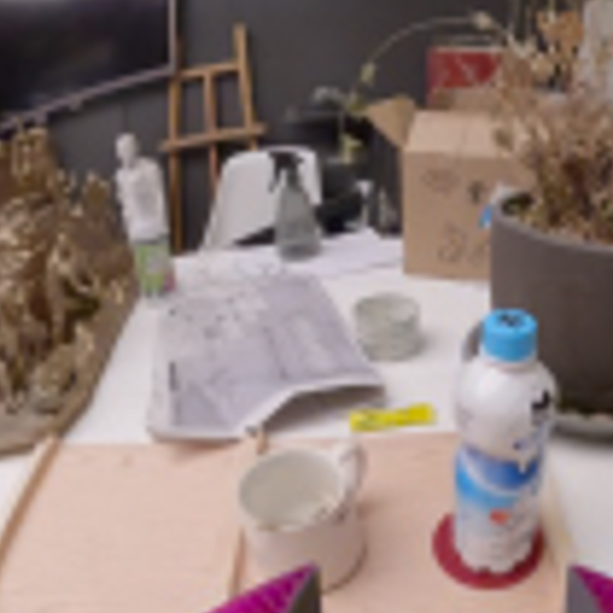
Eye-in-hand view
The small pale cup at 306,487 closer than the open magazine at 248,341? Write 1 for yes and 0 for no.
1
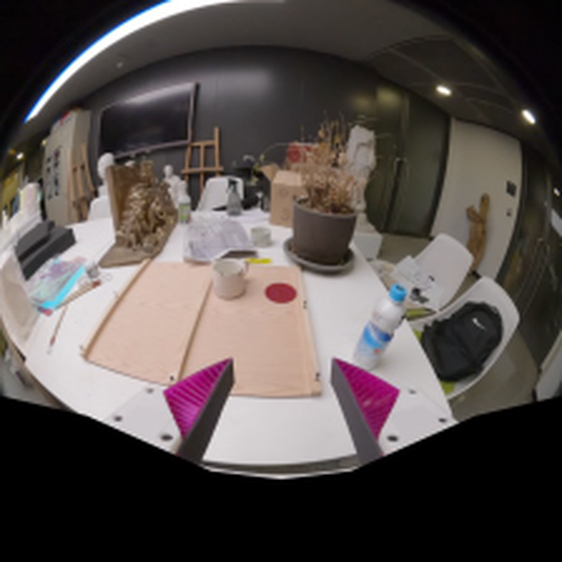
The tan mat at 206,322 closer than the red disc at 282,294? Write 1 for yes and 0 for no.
1
